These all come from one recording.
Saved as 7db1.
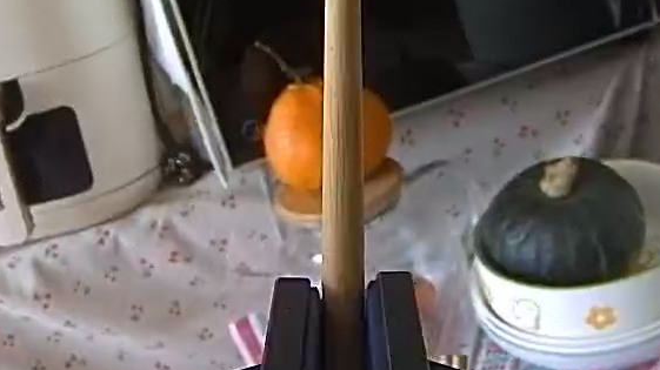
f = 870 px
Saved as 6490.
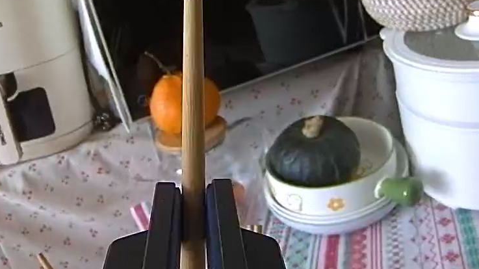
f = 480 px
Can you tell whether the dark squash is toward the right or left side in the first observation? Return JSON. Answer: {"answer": "right"}
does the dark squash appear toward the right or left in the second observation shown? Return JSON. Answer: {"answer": "right"}
